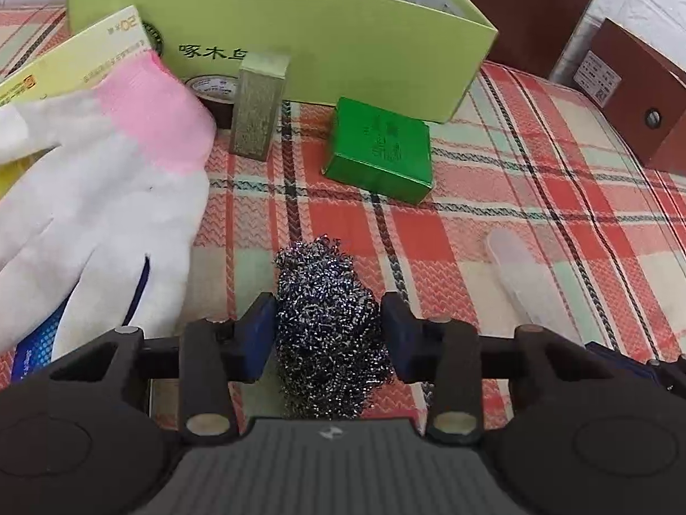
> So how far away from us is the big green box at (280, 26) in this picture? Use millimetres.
230 millimetres
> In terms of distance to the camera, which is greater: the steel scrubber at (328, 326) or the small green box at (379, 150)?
the small green box
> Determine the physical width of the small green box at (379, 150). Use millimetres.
63 millimetres
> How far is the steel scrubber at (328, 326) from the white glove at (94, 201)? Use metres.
0.107 metres
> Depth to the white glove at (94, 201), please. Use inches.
6.1 inches
